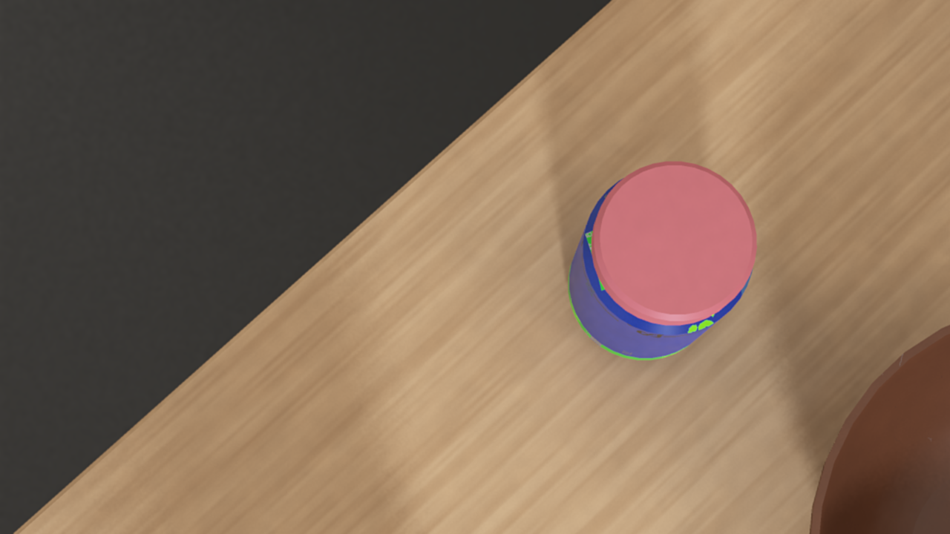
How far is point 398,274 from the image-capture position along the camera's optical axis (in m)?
0.64

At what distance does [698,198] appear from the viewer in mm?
532

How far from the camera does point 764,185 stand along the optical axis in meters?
0.64

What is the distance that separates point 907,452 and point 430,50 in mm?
800

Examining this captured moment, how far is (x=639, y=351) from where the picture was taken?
597mm

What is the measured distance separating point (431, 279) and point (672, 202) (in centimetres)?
13.9

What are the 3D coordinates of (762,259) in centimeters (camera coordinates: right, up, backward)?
(12.2, 0.3, -63.9)

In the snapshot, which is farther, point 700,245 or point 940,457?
point 940,457

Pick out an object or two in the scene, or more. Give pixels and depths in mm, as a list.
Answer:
- jar (661, 259): 528 mm

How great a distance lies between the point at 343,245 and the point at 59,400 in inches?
28.18

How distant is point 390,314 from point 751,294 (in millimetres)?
152

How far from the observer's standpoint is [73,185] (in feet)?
4.30

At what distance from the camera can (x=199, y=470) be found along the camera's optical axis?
62.2cm

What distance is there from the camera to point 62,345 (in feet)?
4.22

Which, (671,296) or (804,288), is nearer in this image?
(671,296)

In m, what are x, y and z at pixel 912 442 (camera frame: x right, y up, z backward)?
(0.177, -0.071, -0.611)

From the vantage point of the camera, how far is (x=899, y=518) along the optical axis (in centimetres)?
61.4

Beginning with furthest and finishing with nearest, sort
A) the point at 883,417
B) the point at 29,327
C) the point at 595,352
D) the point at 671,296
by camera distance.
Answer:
the point at 29,327 → the point at 595,352 → the point at 883,417 → the point at 671,296
